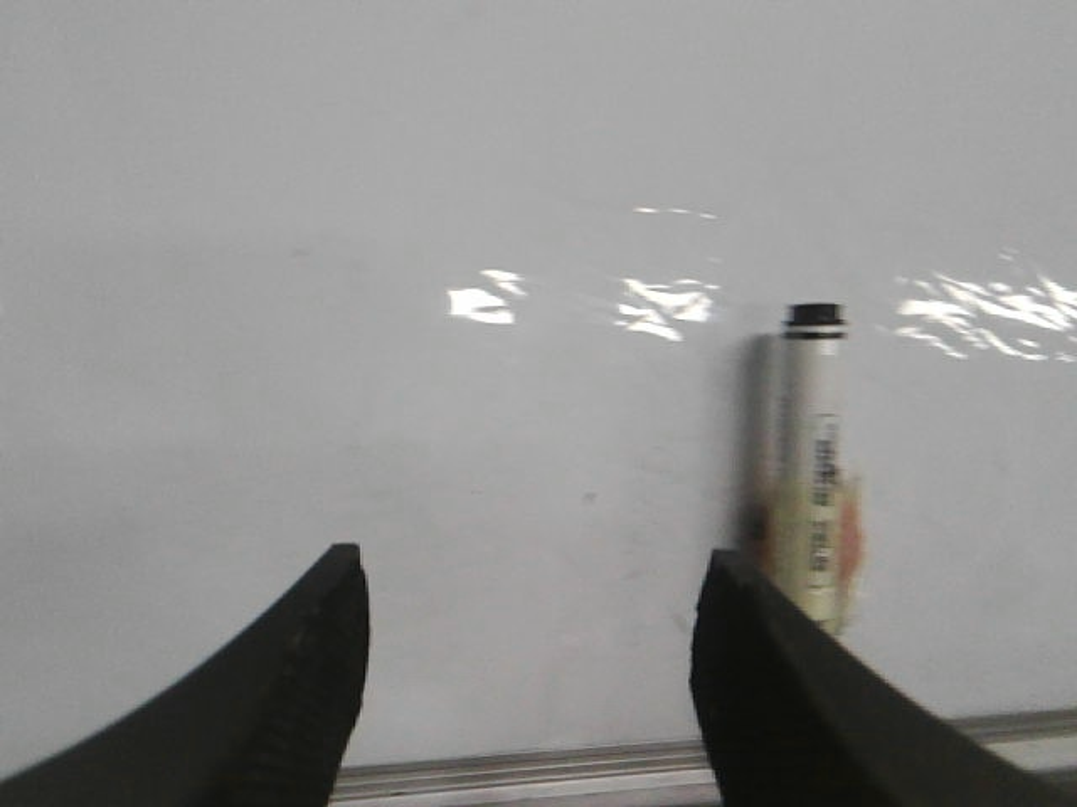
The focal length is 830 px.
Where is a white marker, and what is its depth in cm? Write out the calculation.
Location: (805, 537)
Edge pixels: (781, 466), (838, 467)
Apparent size = sqrt((838 - 781)**2 + (467 - 466)**2) = 57 px
True size ~ 1.5 cm
Distance = focal length * true size / apparent size = 830 * 1.5 / 57 = 21.8 cm
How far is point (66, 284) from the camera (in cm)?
20.9
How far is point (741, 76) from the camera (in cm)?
22.6
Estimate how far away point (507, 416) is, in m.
0.223
